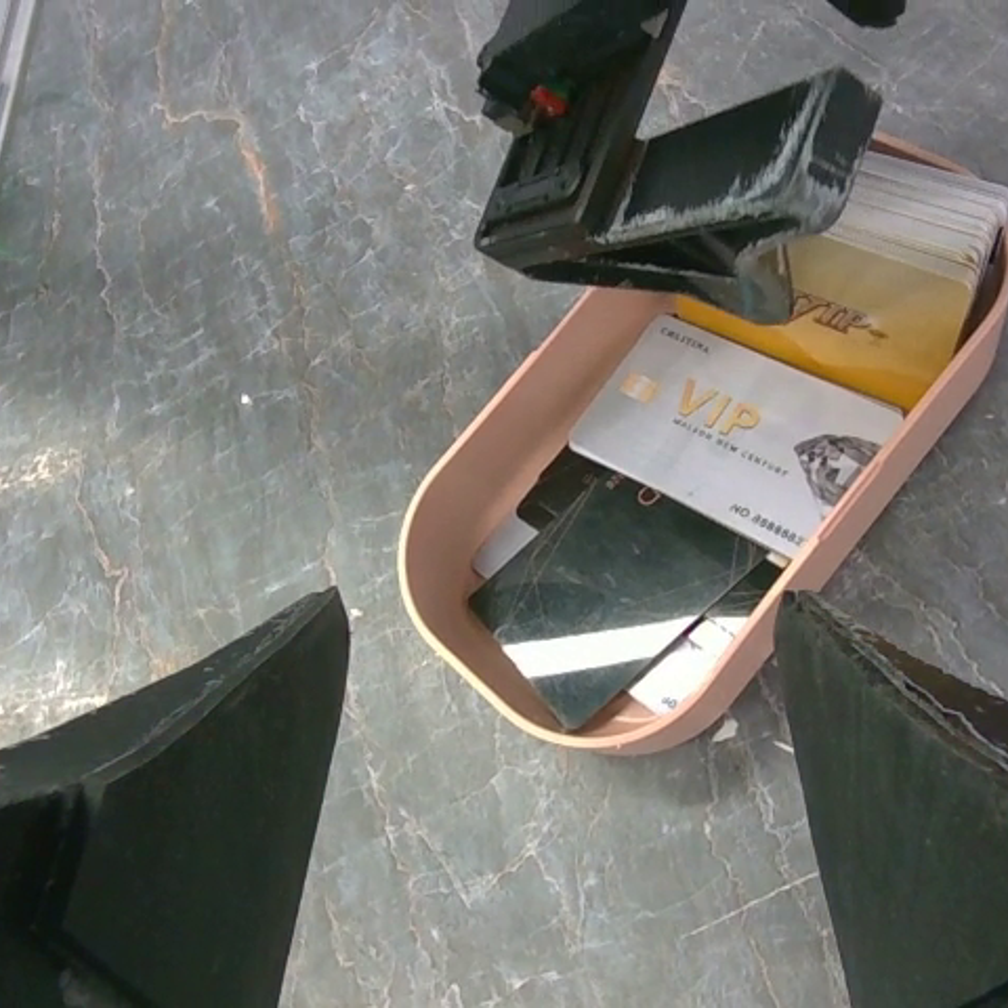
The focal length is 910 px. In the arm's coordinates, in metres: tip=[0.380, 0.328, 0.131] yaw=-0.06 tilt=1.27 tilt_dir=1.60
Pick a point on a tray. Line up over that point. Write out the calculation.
Tray: at (484, 473)
Spot straight below the gripper: (674, 711)
Error right in the picture ≈ -0.052 m
Error up in the picture ≈ 0.070 m
Picture right, in the arm's axes = (cos(yaw), sin(yaw)) = (cos(-0.06), sin(-0.06)) = (0.998, -0.060)
Picture up, in the arm's axes = (-sin(yaw), cos(yaw)) = (0.060, 0.998)
Move = error right * picture right + error up * picture up = -0.052 * (0.998, -0.060) + 0.070 * (0.060, 0.998) = (-0.048, 0.073) m
Goal = tip + move = (0.380, 0.328) + (-0.048, 0.073) = (0.332, 0.401) m
Length of the move = sqrt((-0.048)^2 + 0.073^2) = 0.087 m
Lined up to begin with (within 0.02 m)? 0.087 >= 0.02, so no
